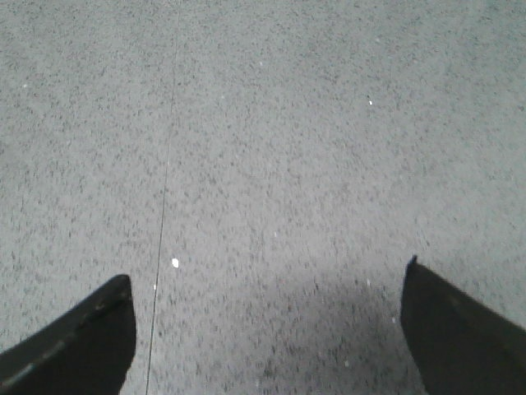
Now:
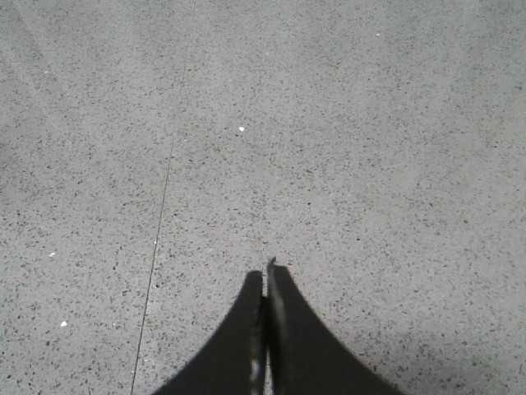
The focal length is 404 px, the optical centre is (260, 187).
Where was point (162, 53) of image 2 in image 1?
[148, 62]
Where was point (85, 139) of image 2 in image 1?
[75, 169]
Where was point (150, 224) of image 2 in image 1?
[149, 269]
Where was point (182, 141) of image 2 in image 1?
[177, 171]
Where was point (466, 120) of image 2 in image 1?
[466, 147]
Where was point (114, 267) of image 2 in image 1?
hidden
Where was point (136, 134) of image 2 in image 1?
[128, 163]
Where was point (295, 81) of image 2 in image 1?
[291, 99]
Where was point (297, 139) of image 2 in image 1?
[294, 169]
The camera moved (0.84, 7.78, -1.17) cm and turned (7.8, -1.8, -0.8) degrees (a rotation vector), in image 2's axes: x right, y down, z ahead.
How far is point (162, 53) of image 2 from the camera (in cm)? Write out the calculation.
In image 1: (148, 62)
Lens distortion: small
With the camera's turn undone = (148, 62) rotated by (-7.8, 1.8, 0.8) degrees = (166, 120)
Shift in y = 120 − 53 = 67 px
Pixels from centre = 120 − 187 = -67 px
Depth = (focal length × move down − pixels from centre × move ahead) / shift = (404 × 7.78 − (-67) × (-1.17)) / 67 = (3143.12 − 78.39) / 67 = 3064.73 / 67 = 45.7 cm
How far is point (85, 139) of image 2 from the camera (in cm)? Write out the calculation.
In image 1: (75, 169)
Lens distortion: small
With the camera's turn undone = (75, 169) rotated by (-7.8, 1.8, 0.8) degrees = (90, 222)
Shift in y = 222 − 139 = 83 px
Pixels from centre = 222 − 187 = 35 px
Depth = (focal length × move down − pixels from centre × move ahead) / shift = (404 × 7.78 − 35 × (-1.17)) / 83 = (3143.12 − (-40.95)) / 83 = 3184.07 / 83 = 38.4 cm
